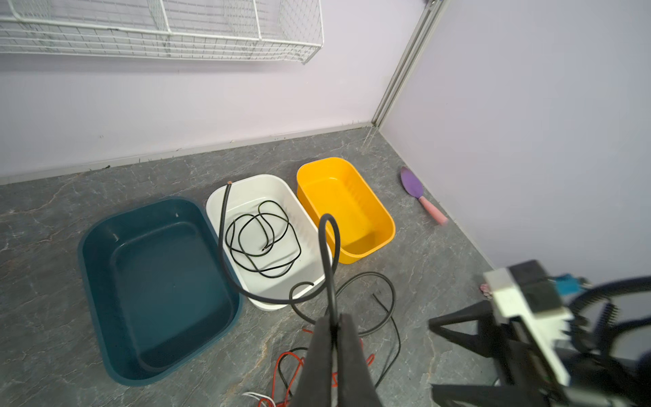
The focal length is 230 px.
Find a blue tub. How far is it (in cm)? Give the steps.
Position in the image: (163, 301)
Opposite edges: (125, 212), (184, 362)
Size in the image = sqrt((184 - 125)**2 + (362 - 212)**2) = 161 px
Physical size ~ 23.9 cm
Depth = focal length * physical size / size in the image = 230 * 23.9 / 161 = 34.1 cm
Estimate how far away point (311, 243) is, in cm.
47.4
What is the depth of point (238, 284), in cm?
35.5
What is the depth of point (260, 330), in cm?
38.8
